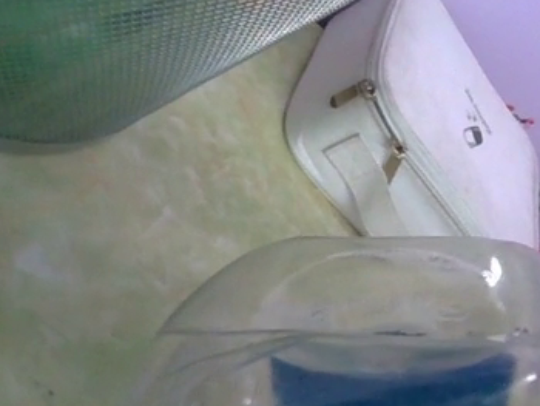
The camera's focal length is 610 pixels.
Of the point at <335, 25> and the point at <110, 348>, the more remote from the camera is the point at <335, 25>.
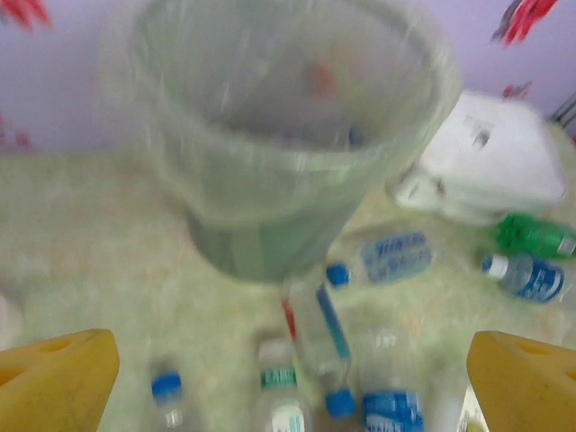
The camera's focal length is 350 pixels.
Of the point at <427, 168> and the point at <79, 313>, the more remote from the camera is the point at <427, 168>.
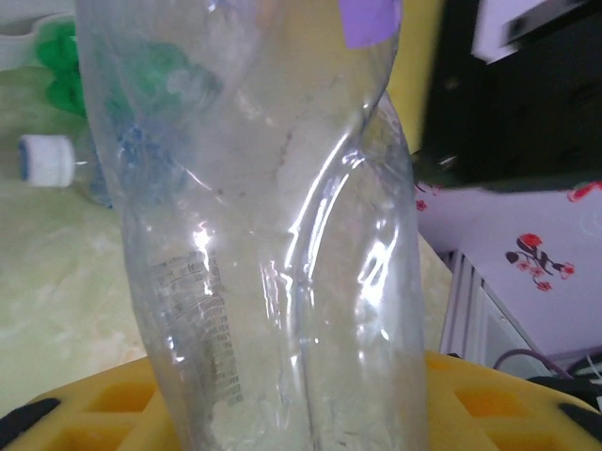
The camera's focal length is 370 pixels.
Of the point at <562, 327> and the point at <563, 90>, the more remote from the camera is the point at <562, 327>.
